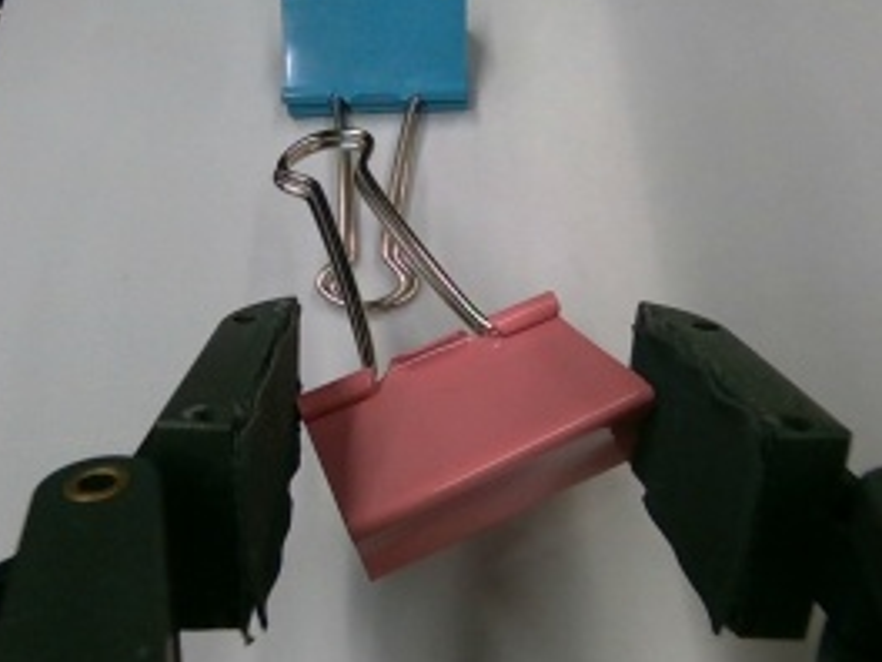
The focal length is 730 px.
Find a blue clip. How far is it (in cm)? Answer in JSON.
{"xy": [375, 31], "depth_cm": 15.8}
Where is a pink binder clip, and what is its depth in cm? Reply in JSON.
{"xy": [456, 439], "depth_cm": 7.7}
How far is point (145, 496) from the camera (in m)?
0.060
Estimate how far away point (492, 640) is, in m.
0.114
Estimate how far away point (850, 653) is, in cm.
6.1
